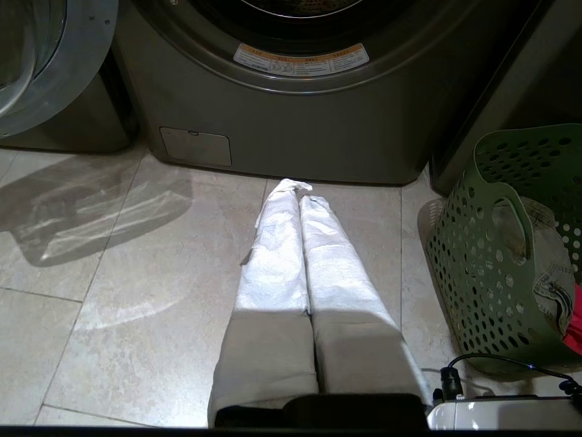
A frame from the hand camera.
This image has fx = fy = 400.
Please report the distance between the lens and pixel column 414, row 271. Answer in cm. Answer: 87.7 cm
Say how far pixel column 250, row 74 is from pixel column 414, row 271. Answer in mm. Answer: 534 mm
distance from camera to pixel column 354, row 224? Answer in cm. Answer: 93.0 cm
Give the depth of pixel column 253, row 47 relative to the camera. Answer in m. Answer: 0.693 m
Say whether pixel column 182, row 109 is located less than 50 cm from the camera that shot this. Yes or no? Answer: no
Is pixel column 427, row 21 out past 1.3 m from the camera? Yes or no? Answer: no
